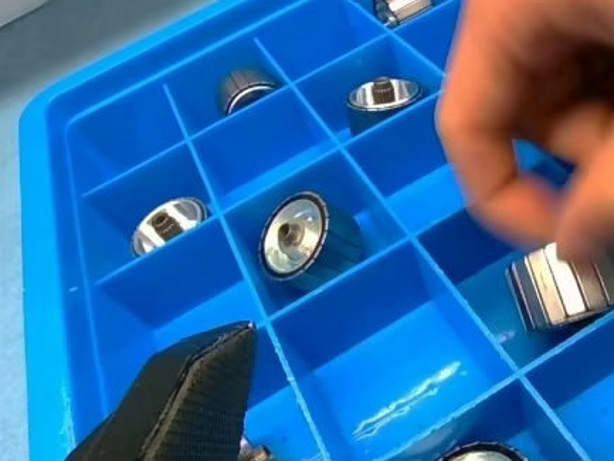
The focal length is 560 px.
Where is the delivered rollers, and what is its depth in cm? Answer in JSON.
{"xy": [302, 236], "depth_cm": 20.5}
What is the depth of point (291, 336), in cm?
18.5
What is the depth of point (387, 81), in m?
0.243
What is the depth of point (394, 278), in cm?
18.8
